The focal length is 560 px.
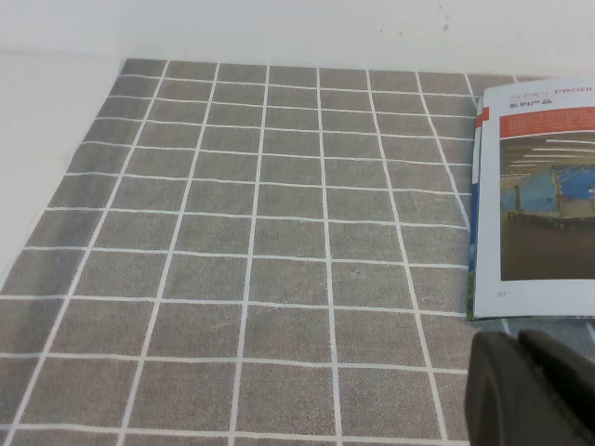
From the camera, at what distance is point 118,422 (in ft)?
0.854

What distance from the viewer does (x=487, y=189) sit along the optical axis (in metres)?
0.412

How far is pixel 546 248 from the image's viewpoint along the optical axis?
342 millimetres

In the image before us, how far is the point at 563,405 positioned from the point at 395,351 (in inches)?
8.75

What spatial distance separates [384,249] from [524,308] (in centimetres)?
9.0

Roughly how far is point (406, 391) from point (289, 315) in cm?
7.5

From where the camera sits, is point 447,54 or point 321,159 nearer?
point 321,159

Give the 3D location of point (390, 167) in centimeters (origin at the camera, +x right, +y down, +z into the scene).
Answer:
(7.5, -4.9, 43.7)

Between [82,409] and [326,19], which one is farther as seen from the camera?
[326,19]

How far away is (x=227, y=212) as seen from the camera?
1.255 feet

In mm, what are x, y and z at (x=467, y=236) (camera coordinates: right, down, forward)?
(116, 4, 378)

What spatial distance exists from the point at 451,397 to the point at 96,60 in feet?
1.494

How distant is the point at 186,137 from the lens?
45.4 cm

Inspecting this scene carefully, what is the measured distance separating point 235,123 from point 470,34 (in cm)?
25.3

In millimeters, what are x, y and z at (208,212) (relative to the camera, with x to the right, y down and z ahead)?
(-58, -13, 381)

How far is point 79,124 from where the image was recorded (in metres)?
0.458

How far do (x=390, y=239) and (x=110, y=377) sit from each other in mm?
191

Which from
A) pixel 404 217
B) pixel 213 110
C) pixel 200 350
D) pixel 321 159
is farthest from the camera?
pixel 213 110

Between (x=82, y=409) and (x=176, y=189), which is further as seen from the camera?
(x=176, y=189)

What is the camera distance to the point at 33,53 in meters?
0.555

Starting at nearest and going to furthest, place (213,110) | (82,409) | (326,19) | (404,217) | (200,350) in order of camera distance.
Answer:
(82,409) < (200,350) < (404,217) < (213,110) < (326,19)

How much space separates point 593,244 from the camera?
33.5 cm

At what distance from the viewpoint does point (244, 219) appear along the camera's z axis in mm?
378
